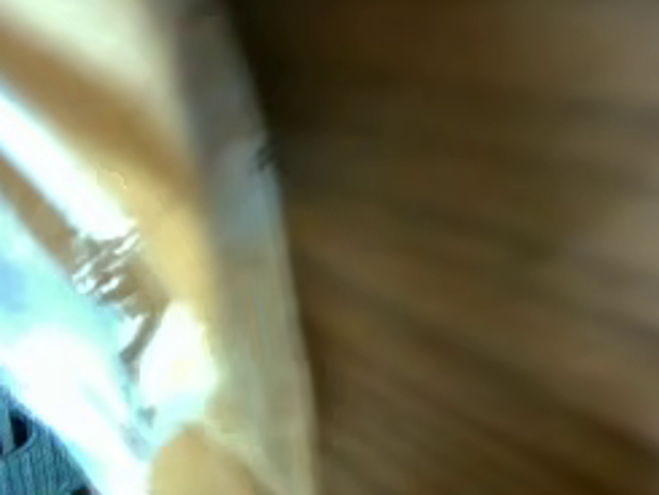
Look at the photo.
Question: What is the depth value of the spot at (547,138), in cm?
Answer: 7.8 centimetres.

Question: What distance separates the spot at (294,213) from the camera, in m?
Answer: That's 0.115 metres.

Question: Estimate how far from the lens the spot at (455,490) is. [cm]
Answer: Looks like 10.6 centimetres.

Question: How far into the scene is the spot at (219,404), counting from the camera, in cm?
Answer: 12.5 centimetres from the camera.

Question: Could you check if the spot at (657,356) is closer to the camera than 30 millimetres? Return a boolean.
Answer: false

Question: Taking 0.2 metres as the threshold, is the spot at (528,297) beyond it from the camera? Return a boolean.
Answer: false

